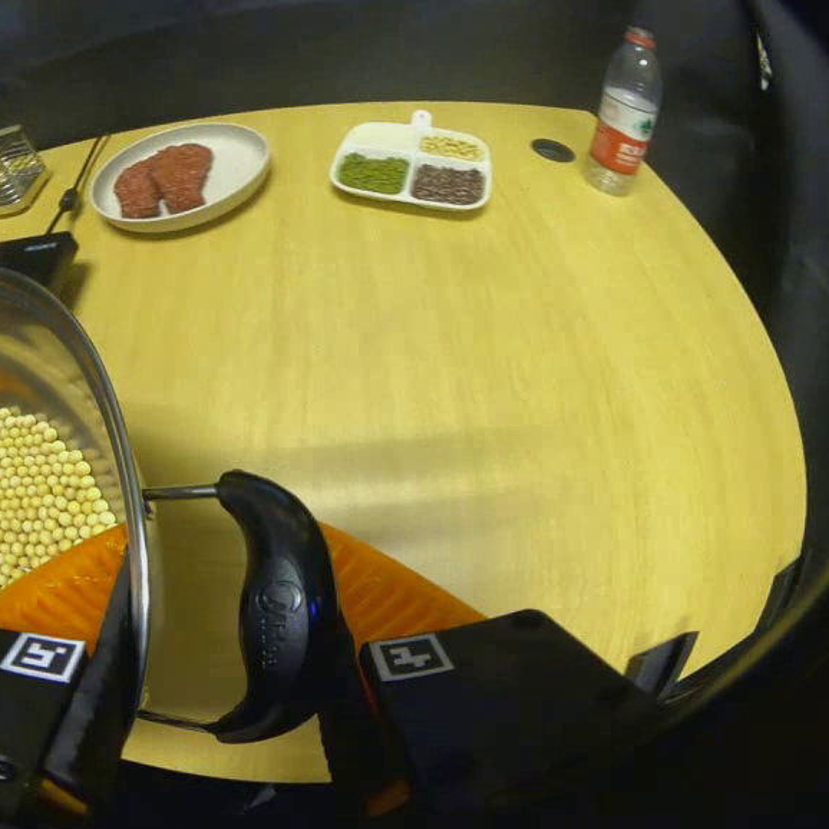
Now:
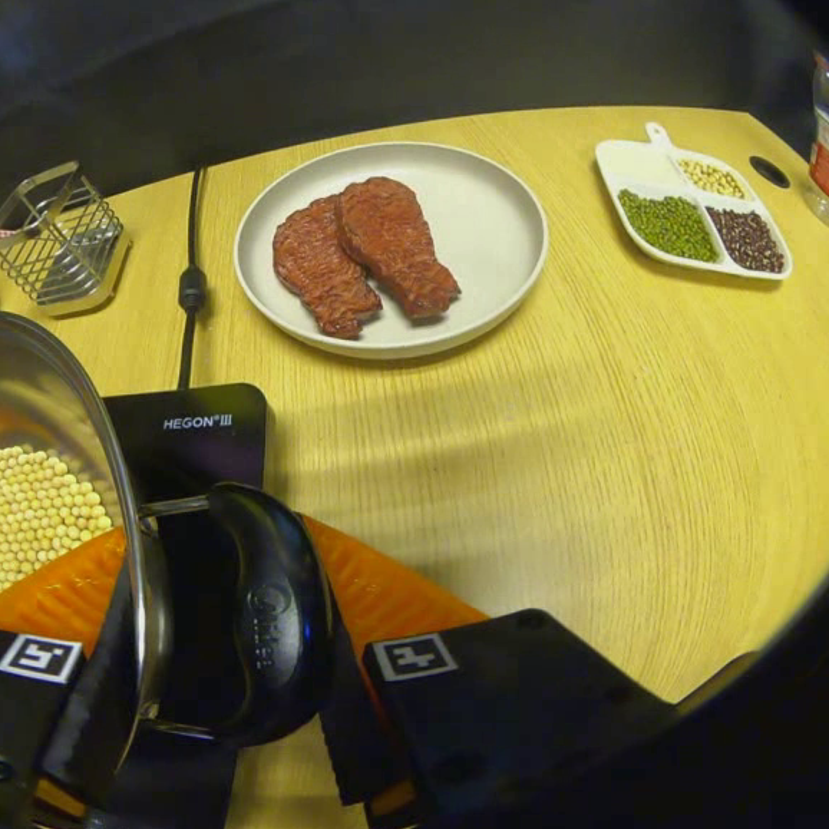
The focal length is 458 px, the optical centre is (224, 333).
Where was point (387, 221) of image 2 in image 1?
[182, 166]
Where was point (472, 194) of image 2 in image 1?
[242, 152]
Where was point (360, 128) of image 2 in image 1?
[211, 114]
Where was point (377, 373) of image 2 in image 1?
[145, 242]
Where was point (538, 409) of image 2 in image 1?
[220, 261]
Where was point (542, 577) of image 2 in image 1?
[193, 338]
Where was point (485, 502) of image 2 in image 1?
[173, 300]
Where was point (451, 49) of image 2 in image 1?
[281, 58]
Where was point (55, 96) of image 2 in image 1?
[17, 79]
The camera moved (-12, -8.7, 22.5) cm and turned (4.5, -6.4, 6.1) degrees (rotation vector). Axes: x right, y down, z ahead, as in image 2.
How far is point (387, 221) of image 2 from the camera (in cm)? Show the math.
In image 1: (182, 166)
Lens distortion: too large to triangulate
Depth ~ 27.3 cm
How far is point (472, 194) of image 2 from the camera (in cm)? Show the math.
In image 1: (242, 152)
Lens distortion: too large to triangulate
Depth ~ 28.2 cm
